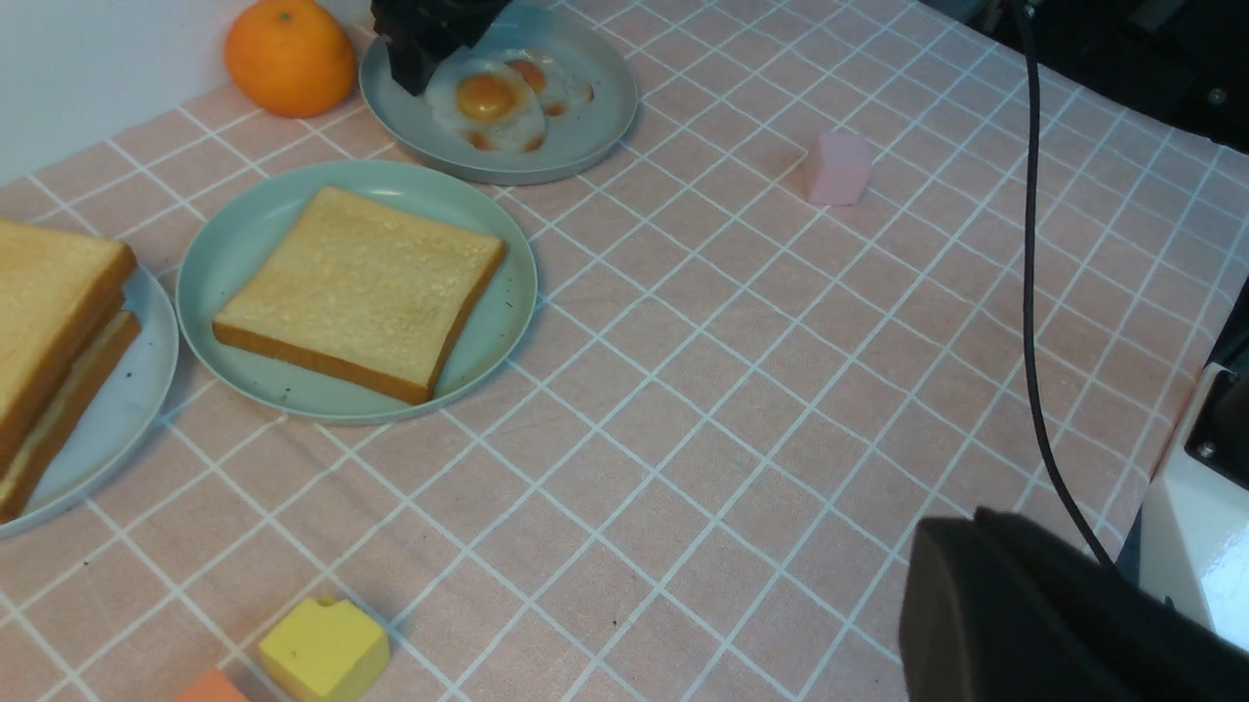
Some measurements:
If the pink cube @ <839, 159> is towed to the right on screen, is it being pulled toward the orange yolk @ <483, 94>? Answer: no
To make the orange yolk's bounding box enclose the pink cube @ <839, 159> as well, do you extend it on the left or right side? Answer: right
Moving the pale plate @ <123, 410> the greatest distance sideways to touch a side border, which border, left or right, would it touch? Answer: right
